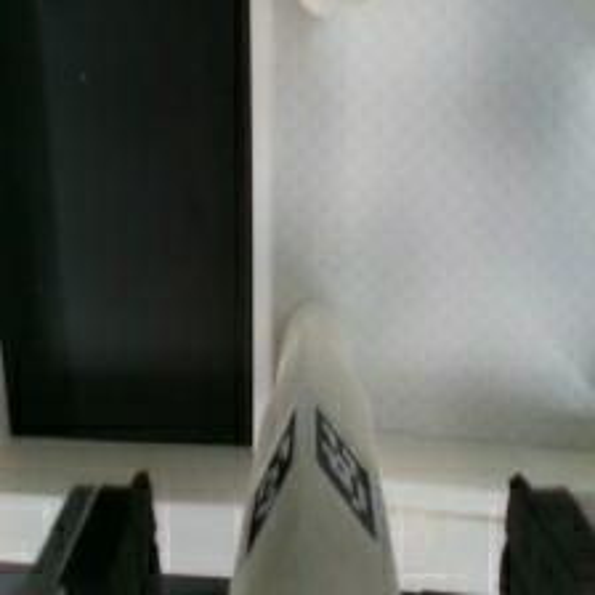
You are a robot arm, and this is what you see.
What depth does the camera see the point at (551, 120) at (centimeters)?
17.5 cm
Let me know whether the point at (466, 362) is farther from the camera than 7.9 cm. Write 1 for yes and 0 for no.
1
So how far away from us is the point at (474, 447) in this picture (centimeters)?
19.7 cm
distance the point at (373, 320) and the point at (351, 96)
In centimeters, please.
5.7 cm
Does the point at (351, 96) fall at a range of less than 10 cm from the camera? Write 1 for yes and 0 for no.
0
